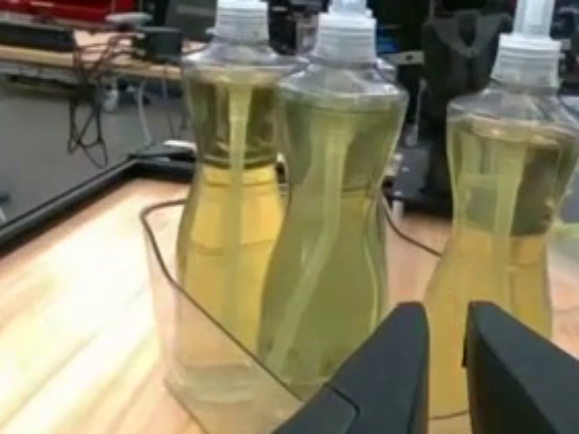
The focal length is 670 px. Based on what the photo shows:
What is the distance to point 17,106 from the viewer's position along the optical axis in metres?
4.784

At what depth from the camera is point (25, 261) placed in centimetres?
58.8

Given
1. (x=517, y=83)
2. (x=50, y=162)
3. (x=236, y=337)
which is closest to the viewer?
(x=517, y=83)

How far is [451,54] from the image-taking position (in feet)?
1.713

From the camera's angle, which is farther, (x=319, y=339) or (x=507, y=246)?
(x=319, y=339)

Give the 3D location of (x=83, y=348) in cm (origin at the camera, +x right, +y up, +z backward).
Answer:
(-13.3, -8.7, -46.5)

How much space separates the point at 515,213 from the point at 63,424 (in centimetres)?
27.5

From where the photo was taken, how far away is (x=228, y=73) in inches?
13.29

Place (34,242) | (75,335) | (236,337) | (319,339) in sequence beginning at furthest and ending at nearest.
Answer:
1. (34,242)
2. (75,335)
3. (236,337)
4. (319,339)

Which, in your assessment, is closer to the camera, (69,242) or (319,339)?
(319,339)

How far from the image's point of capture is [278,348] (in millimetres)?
334

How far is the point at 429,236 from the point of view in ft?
2.241

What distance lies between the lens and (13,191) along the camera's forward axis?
326.8 cm

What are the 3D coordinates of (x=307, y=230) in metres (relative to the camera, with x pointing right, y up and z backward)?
(0.009, -0.006, -0.310)

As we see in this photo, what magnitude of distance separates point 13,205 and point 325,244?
9.976 ft

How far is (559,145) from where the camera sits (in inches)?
9.80

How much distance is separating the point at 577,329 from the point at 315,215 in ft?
1.012

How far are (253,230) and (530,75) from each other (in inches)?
6.45

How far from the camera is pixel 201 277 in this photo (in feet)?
1.203

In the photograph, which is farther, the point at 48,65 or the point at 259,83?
the point at 48,65

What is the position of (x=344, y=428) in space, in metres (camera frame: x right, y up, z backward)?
(0.005, -0.021, -0.065)

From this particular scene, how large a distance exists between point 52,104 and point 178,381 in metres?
4.855

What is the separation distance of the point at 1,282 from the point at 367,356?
0.520 m
